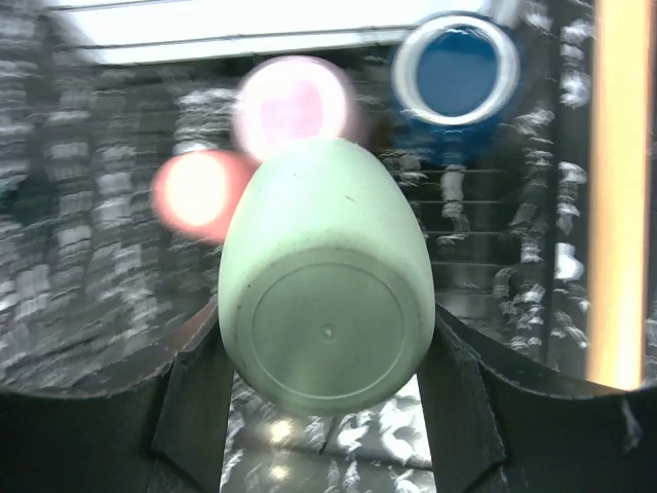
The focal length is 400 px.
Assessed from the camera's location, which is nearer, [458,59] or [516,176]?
[458,59]

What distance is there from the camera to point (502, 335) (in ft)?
1.151

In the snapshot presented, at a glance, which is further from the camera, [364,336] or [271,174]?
[271,174]

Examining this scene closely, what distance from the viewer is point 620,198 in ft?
0.511

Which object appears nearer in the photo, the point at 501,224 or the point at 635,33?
the point at 635,33

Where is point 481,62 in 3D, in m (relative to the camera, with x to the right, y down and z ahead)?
(0.097, -0.122, 0.258)

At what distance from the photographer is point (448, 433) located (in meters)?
0.101

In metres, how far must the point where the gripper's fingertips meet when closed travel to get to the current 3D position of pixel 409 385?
0.253

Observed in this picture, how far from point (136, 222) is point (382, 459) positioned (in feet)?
1.153

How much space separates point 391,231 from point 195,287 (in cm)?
36.2

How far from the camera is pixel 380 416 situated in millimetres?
373

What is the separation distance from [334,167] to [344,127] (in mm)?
172

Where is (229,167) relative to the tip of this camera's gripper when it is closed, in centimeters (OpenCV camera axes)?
(-6.9, -7.6, 12.5)

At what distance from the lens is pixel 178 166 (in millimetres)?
280

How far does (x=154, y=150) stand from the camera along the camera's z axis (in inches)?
17.15

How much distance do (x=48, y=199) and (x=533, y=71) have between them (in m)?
0.532

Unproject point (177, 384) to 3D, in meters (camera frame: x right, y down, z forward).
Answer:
(-0.032, 0.027, 0.082)

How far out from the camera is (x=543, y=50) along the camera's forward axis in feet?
1.150

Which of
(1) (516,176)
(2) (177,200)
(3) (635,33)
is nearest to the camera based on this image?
(3) (635,33)

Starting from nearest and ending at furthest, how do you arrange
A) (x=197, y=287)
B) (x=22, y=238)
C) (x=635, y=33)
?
(x=635, y=33), (x=197, y=287), (x=22, y=238)

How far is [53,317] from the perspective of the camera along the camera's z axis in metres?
0.459

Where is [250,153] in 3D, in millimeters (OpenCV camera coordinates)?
(-59, -70, 289)

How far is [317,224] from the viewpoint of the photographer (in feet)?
0.300

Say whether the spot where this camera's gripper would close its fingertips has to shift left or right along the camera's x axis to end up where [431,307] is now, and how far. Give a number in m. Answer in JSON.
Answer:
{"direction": "right", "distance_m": 0.026}

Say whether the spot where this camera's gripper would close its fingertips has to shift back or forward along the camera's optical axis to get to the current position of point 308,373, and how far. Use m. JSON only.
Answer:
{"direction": "back", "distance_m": 0.048}

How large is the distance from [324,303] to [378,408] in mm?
313

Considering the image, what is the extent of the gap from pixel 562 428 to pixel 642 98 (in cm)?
16.5
